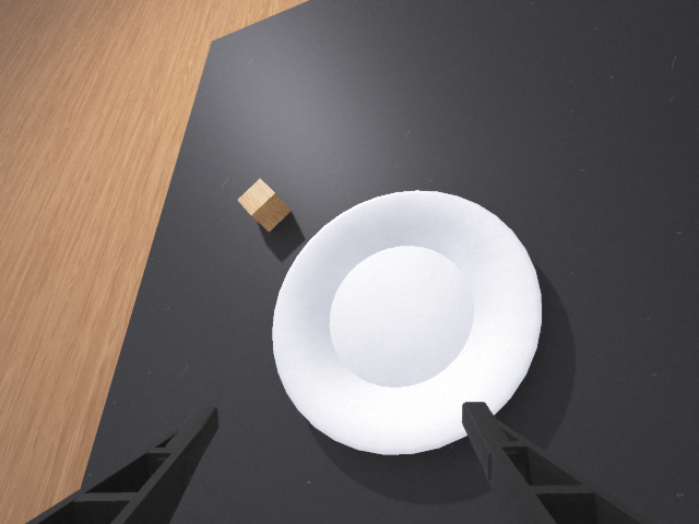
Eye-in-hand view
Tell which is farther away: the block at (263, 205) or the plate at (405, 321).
block
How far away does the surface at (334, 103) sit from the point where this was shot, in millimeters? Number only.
402
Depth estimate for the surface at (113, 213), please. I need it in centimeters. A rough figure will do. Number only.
173
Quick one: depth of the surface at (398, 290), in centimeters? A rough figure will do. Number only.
28
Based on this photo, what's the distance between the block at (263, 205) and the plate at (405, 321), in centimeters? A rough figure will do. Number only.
15
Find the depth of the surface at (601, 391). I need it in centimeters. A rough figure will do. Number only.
21
